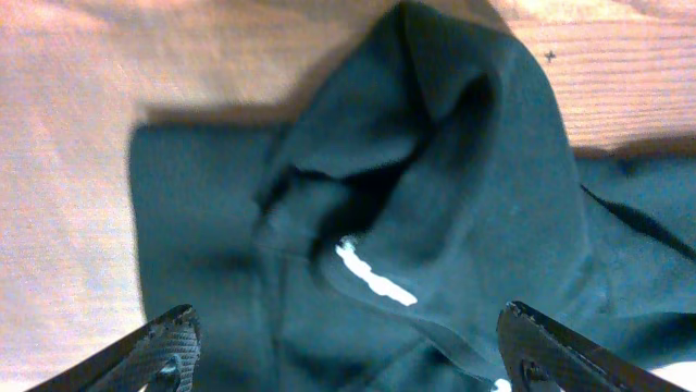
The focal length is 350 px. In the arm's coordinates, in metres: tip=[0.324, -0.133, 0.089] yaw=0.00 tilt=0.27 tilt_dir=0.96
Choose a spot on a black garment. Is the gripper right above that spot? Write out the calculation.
Black garment: at (421, 163)
Spot straight below the gripper: (323, 226)
Offset right in the image ~ 0.044 m
Offset up in the image ~ 0.031 m
Image right, in the arm's axes = (cos(yaw), sin(yaw)) = (cos(0.00), sin(0.00)) = (1.000, 0.000)
Image up, in the arm's axes = (-sin(yaw), cos(yaw)) = (0.000, 1.000)
Move = offset right * image right + offset up * image up = 0.044 * (1.000, 0.000) + 0.031 * (0.000, 1.000) = (0.044, 0.031) m
Goal = tip + move = (0.324, -0.133) + (0.044, 0.031) = (0.368, -0.102) m
Distance to move = sqrt(0.044**2 + 0.031**2) = 0.054 m
Lined up (within 0.02 m)? 0.054 >= 0.02, so no
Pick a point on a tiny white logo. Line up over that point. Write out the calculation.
Tiny white logo: at (383, 286)
Spot straight below the gripper: (323, 226)
Offset right in the image ~ 0.025 m
Offset up in the image ~ -0.022 m
Image right, in the arm's axes = (cos(yaw), sin(yaw)) = (cos(0.00), sin(0.00)) = (1.000, 0.000)
Image up, in the arm's axes = (-sin(yaw), cos(yaw)) = (0.000, 1.000)
Move = offset right * image right + offset up * image up = 0.025 * (1.000, 0.000) + (-0.022) * (0.000, 1.000) = (0.025, -0.022) m
Goal = tip + move = (0.324, -0.133) + (0.025, -0.022) = (0.349, -0.155) m
Distance to move = sqrt(0.025**2 + (-0.022)**2) = 0.033 m
Already lined up (within 0.02 m)? 0.033 >= 0.02, so no
